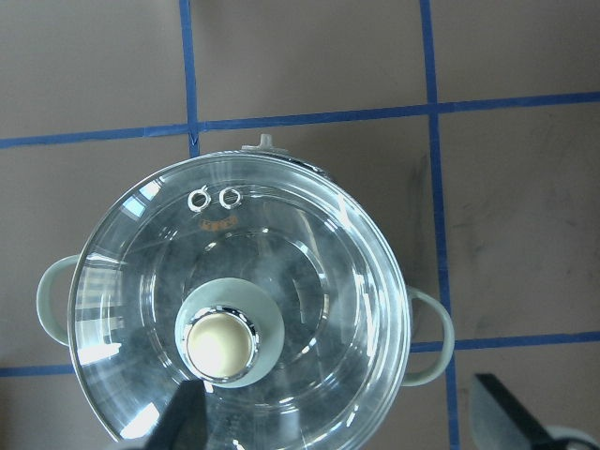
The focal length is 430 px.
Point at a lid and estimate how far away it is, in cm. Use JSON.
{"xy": [209, 290], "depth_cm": 27.2}
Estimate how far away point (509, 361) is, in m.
0.434
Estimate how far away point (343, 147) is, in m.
0.436
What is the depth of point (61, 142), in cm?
44.6
